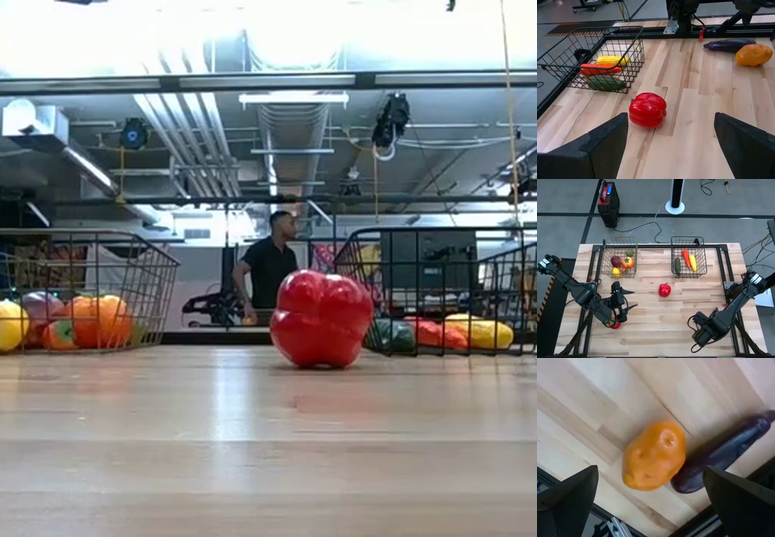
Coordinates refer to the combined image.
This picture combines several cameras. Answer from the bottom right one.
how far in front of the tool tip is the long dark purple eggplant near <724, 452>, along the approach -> Approximately 9.0 cm.
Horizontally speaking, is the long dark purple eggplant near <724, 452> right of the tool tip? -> Yes
